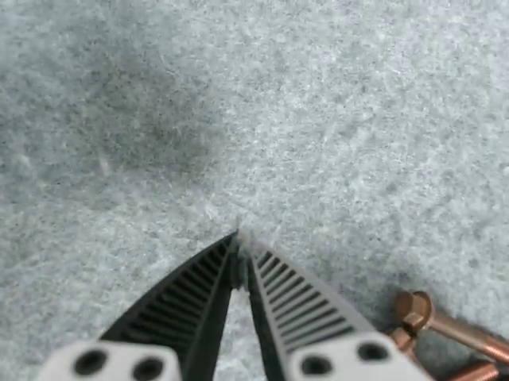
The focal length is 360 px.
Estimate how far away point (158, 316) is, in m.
0.09
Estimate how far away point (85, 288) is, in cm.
16.0
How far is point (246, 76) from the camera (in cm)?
18.4
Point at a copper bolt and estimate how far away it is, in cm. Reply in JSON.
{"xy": [414, 307], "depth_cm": 16.9}
